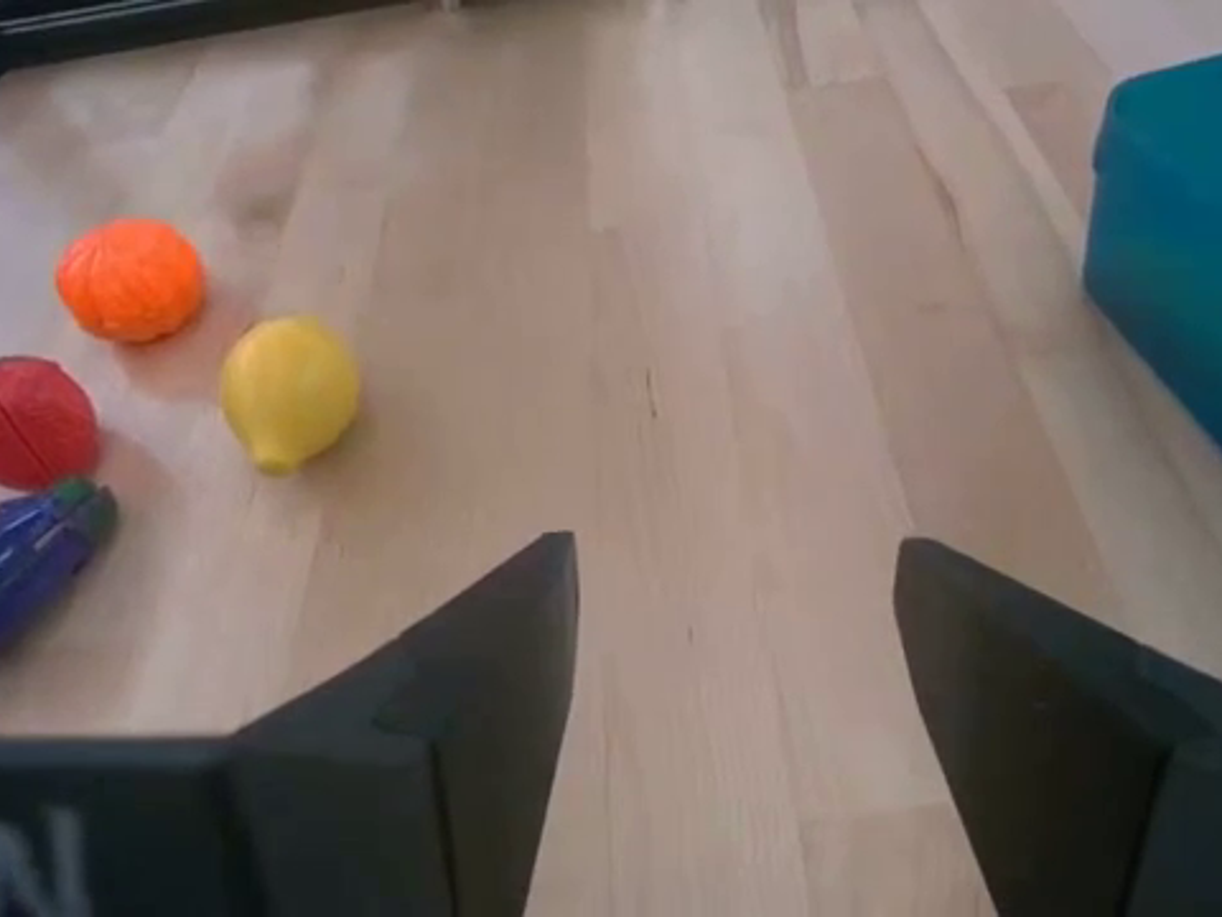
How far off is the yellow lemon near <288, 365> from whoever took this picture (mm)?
It's roughly 269 millimetres from the lens.
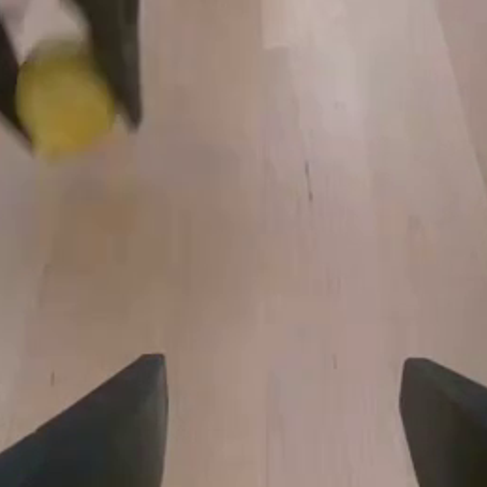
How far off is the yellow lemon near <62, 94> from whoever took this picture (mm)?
It's roughly 249 millimetres from the lens.
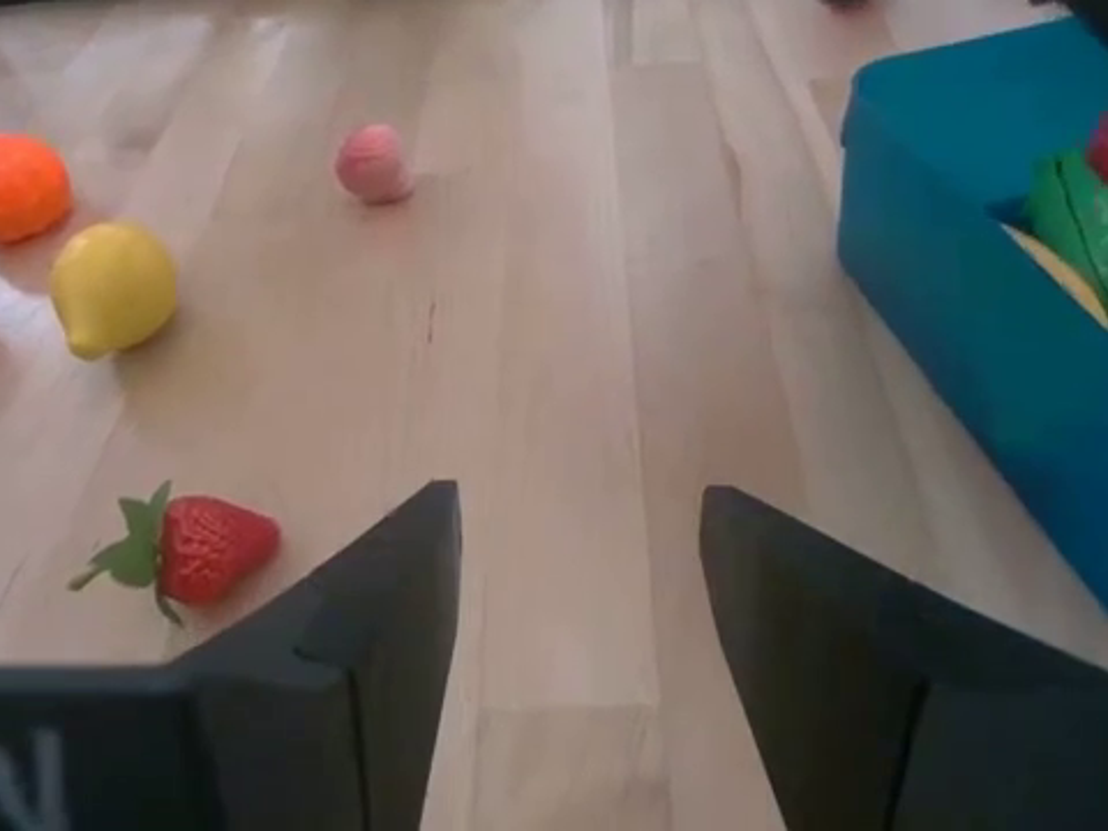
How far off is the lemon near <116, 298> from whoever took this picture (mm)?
It's roughly 274 millimetres from the lens.
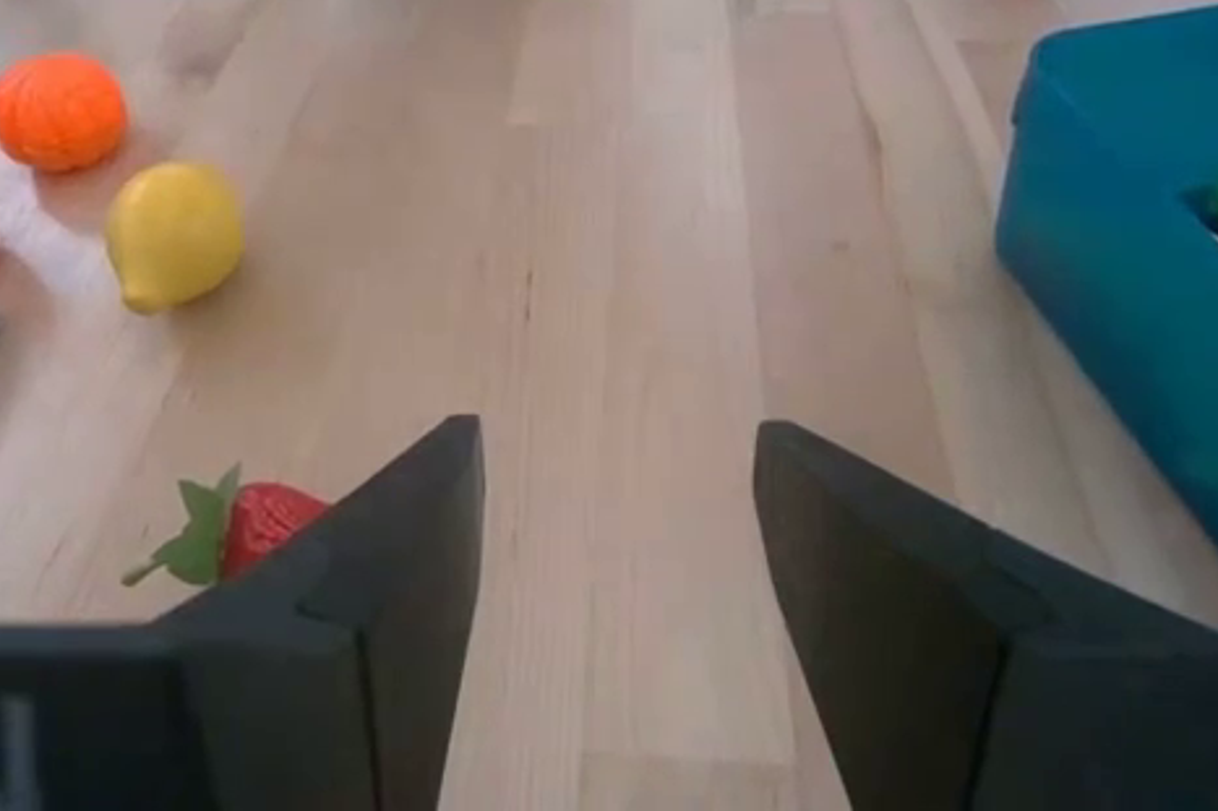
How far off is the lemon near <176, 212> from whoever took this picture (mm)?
It's roughly 277 millimetres from the lens.
